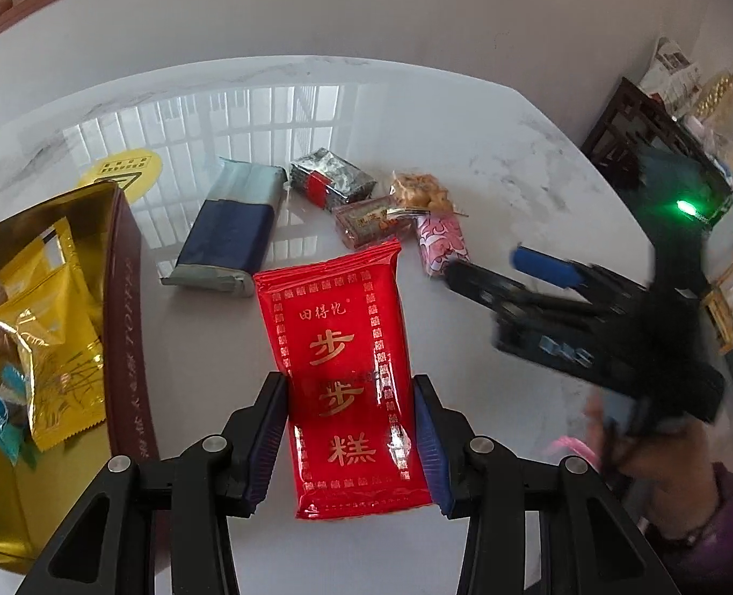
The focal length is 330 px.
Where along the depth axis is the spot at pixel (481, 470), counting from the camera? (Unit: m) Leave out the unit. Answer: 0.069
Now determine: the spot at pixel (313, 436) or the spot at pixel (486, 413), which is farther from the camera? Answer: spot at pixel (486, 413)
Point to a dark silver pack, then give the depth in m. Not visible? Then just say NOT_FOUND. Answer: (332, 182), 0.225 meters
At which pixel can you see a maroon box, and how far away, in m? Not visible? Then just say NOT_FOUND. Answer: (128, 318), 0.147 meters
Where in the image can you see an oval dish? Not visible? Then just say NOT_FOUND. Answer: NOT_FOUND
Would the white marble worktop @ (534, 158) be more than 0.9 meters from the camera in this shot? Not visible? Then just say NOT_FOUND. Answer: no
